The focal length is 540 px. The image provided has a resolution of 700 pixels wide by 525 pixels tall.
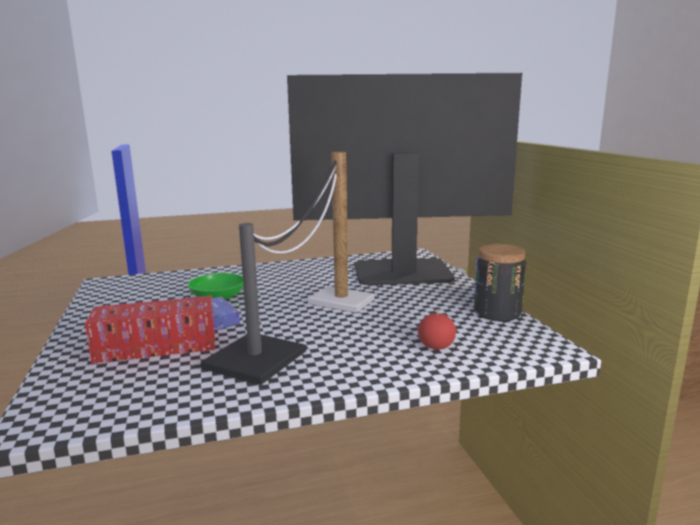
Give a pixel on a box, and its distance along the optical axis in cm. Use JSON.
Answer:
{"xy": [150, 329], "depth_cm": 85.9}

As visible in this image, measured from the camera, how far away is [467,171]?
1212mm

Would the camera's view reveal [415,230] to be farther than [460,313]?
Yes

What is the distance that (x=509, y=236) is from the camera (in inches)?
51.99

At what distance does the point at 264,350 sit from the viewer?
2.809ft

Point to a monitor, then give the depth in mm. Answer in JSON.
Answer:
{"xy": [405, 154], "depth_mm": 1167}

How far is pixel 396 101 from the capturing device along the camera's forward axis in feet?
3.80

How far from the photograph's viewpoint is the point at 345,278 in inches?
42.14

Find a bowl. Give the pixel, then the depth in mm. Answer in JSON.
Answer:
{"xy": [216, 284], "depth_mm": 1174}

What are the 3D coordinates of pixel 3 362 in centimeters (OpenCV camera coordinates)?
(-146.2, 42.2, 228.8)

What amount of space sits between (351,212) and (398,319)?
321 mm

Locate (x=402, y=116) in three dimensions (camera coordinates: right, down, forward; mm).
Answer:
(113, -317, 1169)

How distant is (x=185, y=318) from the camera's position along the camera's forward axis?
867mm

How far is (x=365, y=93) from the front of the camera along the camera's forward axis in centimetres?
115.1

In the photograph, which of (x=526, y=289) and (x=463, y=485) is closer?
(x=526, y=289)

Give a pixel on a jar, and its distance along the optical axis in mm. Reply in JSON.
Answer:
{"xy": [500, 282], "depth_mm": 964}

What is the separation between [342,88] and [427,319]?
55.5 centimetres

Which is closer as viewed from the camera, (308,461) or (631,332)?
(631,332)

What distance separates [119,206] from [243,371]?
7.364 feet

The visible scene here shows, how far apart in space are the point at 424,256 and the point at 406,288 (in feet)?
0.83

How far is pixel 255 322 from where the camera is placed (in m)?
0.83
